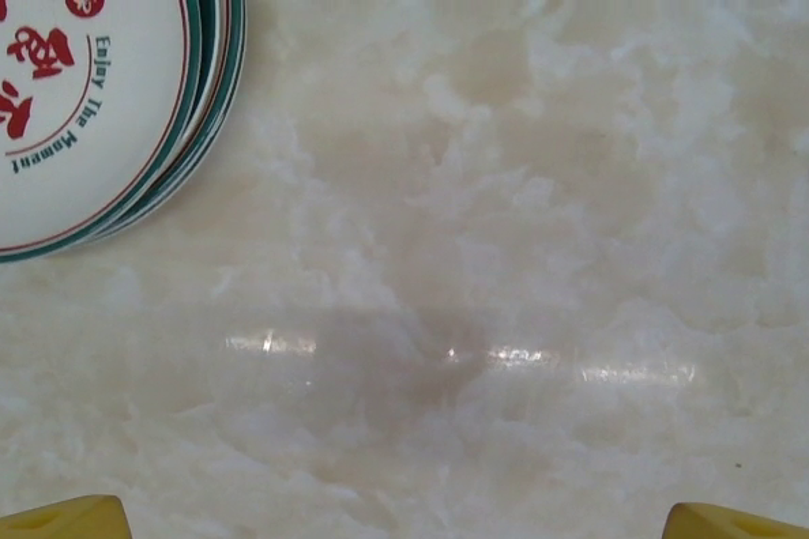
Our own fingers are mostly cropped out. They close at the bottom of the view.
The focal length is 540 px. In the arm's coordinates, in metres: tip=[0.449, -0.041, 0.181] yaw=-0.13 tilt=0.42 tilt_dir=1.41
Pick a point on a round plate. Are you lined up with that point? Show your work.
Round plate: at (81, 87)
Going straight down, the gripper lands at: (390, 391)
Gap right in the picture ≈ -0.131 m
Gap up in the picture ≈ 0.133 m
Picture right, in the arm's axes = (cos(yaw), sin(yaw)) = (cos(-0.13), sin(-0.13)) = (0.992, -0.130)
Picture up, in the arm's axes = (-sin(yaw), cos(yaw)) = (0.130, 0.992)
Move = gap right * picture right + gap up * picture up = -0.131 * (0.992, -0.130) + 0.133 * (0.130, 0.992) = (-0.113, 0.149) m
Goal = tip + move = (0.449, -0.041) + (-0.113, 0.149) = (0.336, 0.108) m
Distance to move = sqrt((-0.113)^2 + 0.149^2) = 0.187 m
Lined up (within 0.02 m)? 0.187 >= 0.02, so no
